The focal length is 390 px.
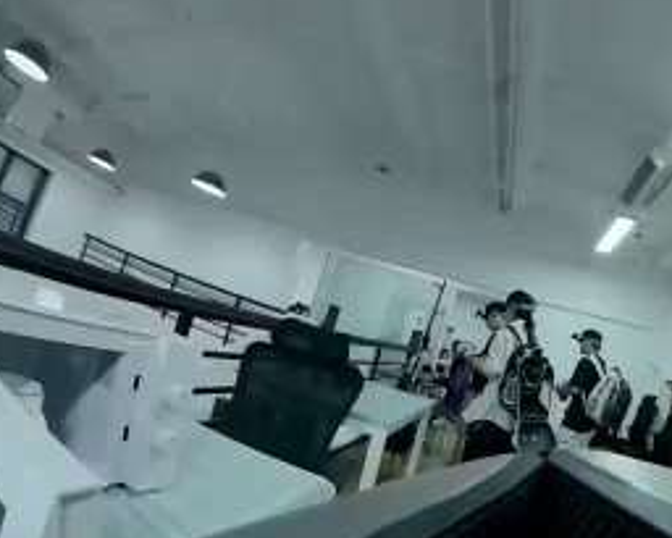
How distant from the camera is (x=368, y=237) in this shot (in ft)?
19.053

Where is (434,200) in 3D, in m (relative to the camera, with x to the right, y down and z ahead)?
(1.333, -0.976, 5.546)

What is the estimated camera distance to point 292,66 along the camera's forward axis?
4112 mm

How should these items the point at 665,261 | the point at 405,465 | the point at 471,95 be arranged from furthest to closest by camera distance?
the point at 665,261 → the point at 471,95 → the point at 405,465

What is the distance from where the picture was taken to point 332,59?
3.788m

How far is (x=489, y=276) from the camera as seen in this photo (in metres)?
5.110

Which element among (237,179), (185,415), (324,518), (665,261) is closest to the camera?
(324,518)

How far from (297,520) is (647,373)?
583.5cm

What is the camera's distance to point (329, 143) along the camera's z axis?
5.451 metres

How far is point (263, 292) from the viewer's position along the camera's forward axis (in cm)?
617.2

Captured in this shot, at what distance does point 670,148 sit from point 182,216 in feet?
22.196

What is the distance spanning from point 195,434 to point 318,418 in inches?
25.53

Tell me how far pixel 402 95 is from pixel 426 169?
4.931 feet

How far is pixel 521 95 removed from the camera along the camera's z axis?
2.906 meters

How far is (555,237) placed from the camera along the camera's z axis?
481.9 centimetres

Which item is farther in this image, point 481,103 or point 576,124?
point 481,103

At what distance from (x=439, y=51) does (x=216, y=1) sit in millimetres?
2111

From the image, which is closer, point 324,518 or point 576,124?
point 324,518

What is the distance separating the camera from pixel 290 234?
6.185 metres

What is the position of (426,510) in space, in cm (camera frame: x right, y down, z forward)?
(1.5, 5.0, 7.5)

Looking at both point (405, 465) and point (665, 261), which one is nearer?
point (405, 465)

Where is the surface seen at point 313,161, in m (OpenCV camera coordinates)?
(-0.370, -1.551, 6.058)

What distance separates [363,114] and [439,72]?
1.329 m
